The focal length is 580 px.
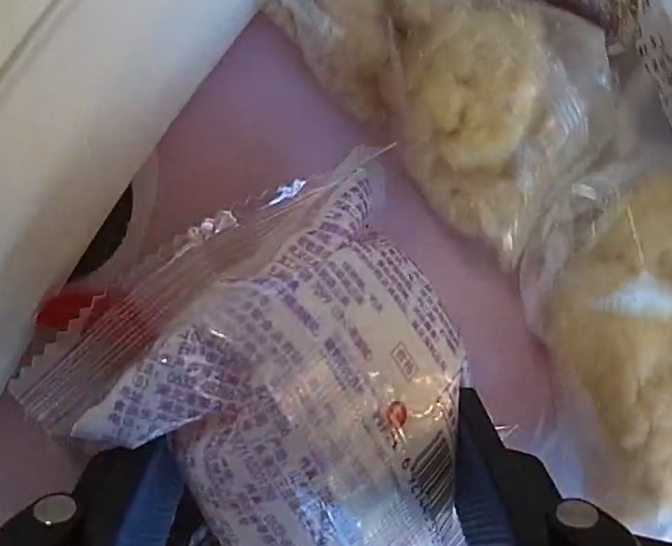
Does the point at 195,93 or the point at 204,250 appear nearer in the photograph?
the point at 204,250

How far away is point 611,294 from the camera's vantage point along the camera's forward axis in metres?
0.114

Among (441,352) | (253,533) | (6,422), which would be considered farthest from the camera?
(6,422)

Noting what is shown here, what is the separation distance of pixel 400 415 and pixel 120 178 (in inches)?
3.03

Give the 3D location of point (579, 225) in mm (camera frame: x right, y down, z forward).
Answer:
(52, -10, 116)

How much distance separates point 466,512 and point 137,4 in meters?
0.100

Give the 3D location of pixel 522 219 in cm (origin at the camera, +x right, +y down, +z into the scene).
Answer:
(3.9, -1.1, 11.5)

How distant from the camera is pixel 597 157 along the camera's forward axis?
0.115 m

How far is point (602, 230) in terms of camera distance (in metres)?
0.116

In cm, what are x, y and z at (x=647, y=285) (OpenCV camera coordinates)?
(6.8, 0.3, 11.4)

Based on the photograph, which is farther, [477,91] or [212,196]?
[212,196]

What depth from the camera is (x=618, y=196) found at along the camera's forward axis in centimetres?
11.6

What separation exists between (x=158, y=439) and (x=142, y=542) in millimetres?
17

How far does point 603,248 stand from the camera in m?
0.115

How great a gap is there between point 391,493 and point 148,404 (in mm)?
44

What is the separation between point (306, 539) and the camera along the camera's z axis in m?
0.085

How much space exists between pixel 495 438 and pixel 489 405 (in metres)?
0.046

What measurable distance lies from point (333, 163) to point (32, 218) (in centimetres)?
7.2

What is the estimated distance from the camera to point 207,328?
0.280ft

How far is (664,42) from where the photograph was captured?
0.303 ft

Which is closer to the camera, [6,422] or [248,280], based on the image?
[248,280]

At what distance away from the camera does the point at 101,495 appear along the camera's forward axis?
0.078 meters

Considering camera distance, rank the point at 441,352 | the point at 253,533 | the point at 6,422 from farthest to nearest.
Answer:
the point at 6,422 → the point at 441,352 → the point at 253,533
